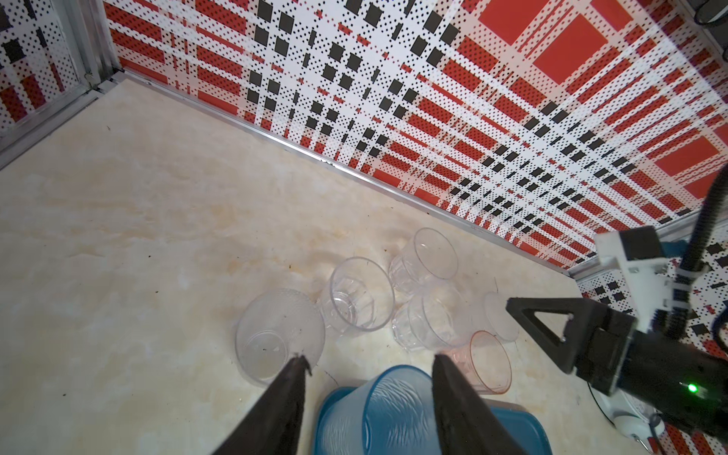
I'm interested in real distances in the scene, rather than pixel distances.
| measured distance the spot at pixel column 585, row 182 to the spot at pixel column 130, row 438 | 82 cm |
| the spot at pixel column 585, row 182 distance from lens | 58 cm |
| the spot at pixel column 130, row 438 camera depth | 22 cm |
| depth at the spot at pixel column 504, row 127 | 49 cm |
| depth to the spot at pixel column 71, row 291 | 25 cm |
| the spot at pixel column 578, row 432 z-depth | 46 cm |
